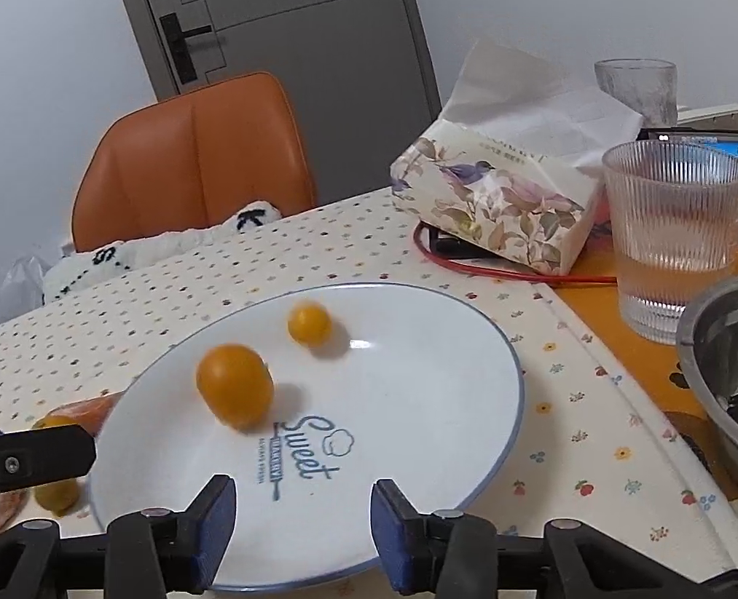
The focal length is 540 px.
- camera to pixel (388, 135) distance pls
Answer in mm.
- About 1815 millimeters from the camera.
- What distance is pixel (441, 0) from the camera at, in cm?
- Its depth is about 145.4 centimeters.
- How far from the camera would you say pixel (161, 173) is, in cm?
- Somewhere near 87.5 centimeters.
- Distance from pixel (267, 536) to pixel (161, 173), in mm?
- About 798 millimeters apart.
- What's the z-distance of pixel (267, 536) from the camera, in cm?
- Depth: 21.5 centimeters.
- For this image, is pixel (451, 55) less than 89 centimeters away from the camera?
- no
